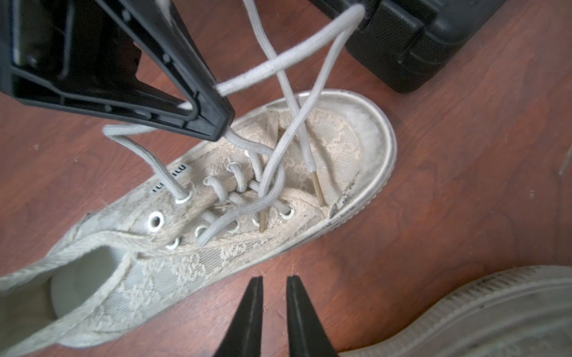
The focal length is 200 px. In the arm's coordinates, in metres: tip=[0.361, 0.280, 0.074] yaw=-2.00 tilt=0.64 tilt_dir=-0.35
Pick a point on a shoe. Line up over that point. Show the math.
Shoe: pixel (507, 315)
Going straight down, the gripper lands at: (282, 260)
Error right in the picture ~ 0.120 m
Error up in the picture ~ -0.014 m
Picture right, in the arm's axes = (cos(yaw), sin(yaw)) = (cos(-2.00), sin(-2.00)) = (-0.416, -0.909)
Picture up, in the arm's axes = (-sin(yaw), cos(yaw)) = (0.909, -0.416)
Move = error right * picture right + error up * picture up = 0.120 * (-0.416, -0.909) + (-0.014) * (0.909, -0.416) = (-0.063, -0.103) m
Target = tip + move = (0.361, 0.280) + (-0.063, -0.103) = (0.298, 0.177) m
Distance to move = sqrt((-0.063)**2 + (-0.103)**2) = 0.121 m
Already lined up (within 0.02 m)? 0.121 >= 0.02, so no
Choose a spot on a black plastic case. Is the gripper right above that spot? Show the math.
Black plastic case: pixel (410, 36)
Going straight down, the gripper lands at: (282, 260)
Error right in the picture ~ 0.081 m
Error up in the picture ~ 0.134 m
Picture right, in the arm's axes = (cos(yaw), sin(yaw)) = (cos(-2.00), sin(-2.00)) = (-0.416, -0.909)
Picture up, in the arm's axes = (-sin(yaw), cos(yaw)) = (0.909, -0.416)
Move = error right * picture right + error up * picture up = 0.081 * (-0.416, -0.909) + 0.134 * (0.909, -0.416) = (0.088, -0.129) m
Target = tip + move = (0.361, 0.280) + (0.088, -0.129) = (0.449, 0.151) m
Distance to move = sqrt(0.088**2 + (-0.129)**2) = 0.156 m
Lined up (within 0.02 m)? 0.156 >= 0.02, so no
